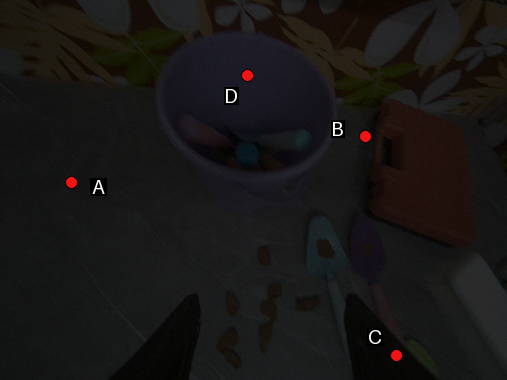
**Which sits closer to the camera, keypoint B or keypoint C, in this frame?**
keypoint C

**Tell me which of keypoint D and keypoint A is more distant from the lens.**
keypoint A

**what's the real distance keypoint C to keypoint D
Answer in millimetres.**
333

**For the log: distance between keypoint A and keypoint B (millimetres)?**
576

